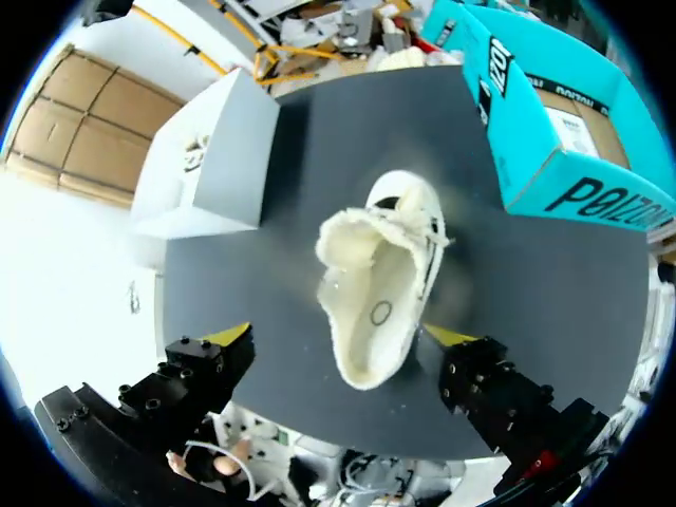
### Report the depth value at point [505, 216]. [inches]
I'd say 9.0 in.

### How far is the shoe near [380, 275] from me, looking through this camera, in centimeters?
Maybe 27.4 cm.

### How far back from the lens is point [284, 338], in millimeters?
Roughly 324 mm from the viewpoint.

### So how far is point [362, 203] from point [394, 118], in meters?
roughly 0.157 m

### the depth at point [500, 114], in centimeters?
Roughly 17.8 cm.

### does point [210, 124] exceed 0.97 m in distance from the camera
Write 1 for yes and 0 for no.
0

